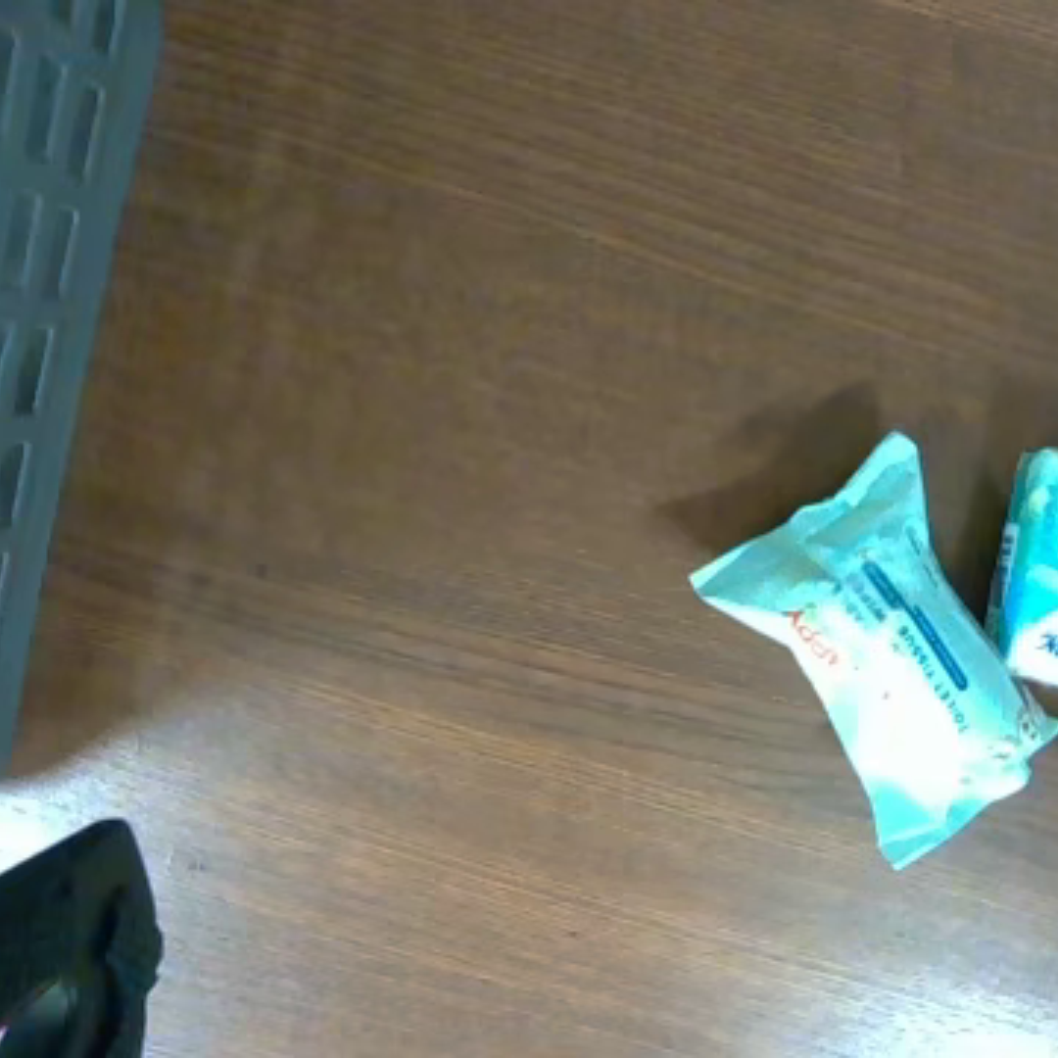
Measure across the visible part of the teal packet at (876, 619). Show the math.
Actual size ≈ 11.4 cm
Opposite edges: (799, 510), (1001, 795)
Size in the image = sqrt((1001 - 799)^2 + (795 - 510)^2) = 349 px
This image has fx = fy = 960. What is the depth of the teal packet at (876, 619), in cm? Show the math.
Depth = focal length * actual size / size in the image = 960 * 11.4 / 349 = 31.4 cm
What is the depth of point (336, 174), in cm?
33.4
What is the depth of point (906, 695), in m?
0.300
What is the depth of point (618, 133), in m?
0.329
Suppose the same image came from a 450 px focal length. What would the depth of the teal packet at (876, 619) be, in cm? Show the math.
Depth = focal length * actual size / size in the image = 450 * 11.4 / 349 = 14.7 cm
